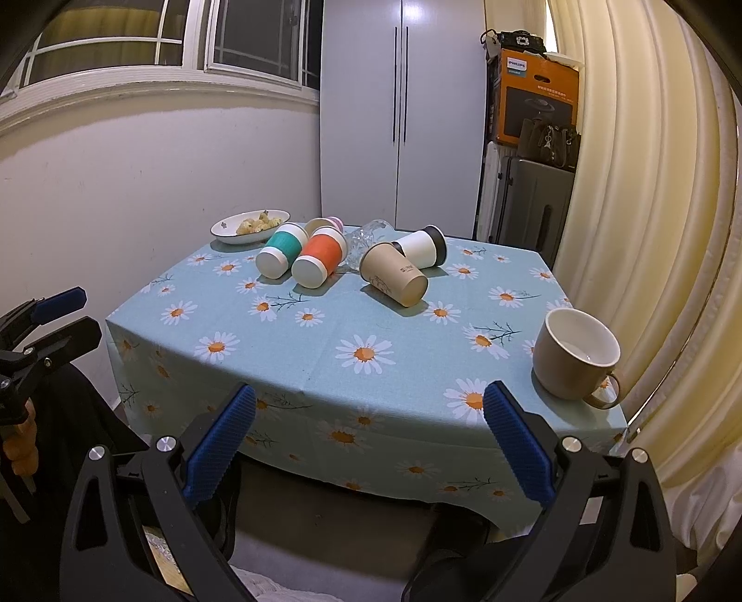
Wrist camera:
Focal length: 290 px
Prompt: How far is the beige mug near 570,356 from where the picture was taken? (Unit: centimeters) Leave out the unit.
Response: 21.5

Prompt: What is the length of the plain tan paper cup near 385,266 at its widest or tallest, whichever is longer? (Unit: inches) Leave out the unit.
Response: 4.1

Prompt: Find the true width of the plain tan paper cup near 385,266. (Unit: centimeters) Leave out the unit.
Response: 5.8

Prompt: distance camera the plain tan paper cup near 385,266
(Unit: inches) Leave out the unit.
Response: 15.4

